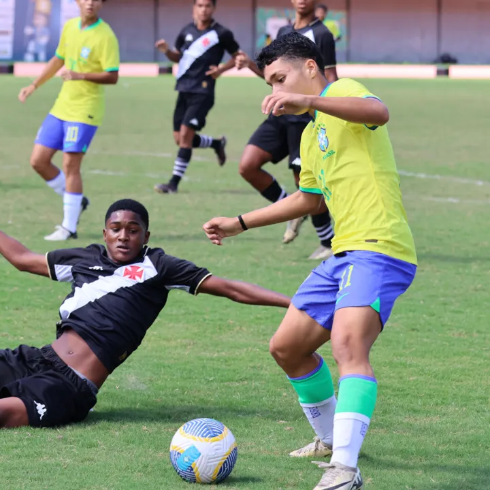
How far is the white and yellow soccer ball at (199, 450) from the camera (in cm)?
851.6
